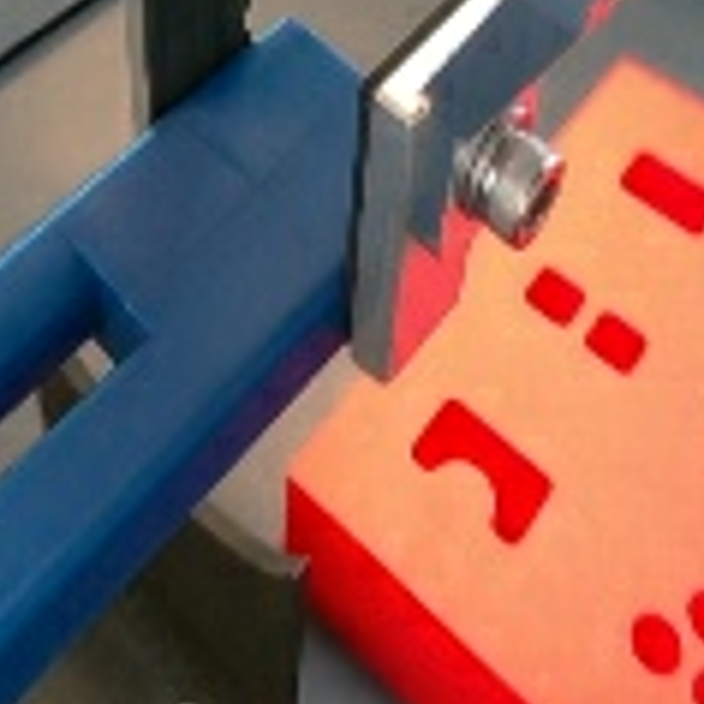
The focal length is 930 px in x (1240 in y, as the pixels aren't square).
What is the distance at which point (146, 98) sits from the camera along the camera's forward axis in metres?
0.150

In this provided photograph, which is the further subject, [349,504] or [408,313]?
[349,504]

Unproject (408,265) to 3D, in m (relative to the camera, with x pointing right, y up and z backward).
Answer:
(0.007, 0.008, -0.123)

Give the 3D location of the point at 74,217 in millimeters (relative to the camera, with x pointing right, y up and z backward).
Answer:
(-42, 15, -138)

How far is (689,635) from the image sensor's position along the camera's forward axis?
0.286 metres

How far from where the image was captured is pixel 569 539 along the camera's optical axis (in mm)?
299

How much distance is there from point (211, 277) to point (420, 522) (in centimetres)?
17.5

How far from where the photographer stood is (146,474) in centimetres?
11.7

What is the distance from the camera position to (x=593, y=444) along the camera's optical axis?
31.8 cm

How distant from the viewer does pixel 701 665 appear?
282 mm

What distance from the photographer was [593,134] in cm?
40.0

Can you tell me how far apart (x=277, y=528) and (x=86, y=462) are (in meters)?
0.234

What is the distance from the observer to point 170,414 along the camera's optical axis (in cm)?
12.1

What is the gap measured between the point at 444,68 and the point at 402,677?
226mm

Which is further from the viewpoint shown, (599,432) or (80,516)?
(599,432)

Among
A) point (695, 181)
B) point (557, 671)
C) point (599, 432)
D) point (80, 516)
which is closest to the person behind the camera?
point (80, 516)

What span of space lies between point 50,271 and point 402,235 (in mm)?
53

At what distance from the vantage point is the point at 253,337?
129mm

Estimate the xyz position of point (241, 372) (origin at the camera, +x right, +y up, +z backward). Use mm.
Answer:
(-15, -2, -126)

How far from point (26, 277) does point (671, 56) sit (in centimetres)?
45.5

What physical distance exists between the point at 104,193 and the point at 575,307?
0.248 m

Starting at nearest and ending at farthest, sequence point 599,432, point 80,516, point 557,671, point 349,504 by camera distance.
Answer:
point 80,516
point 557,671
point 349,504
point 599,432

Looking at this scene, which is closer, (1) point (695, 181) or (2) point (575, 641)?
(2) point (575, 641)
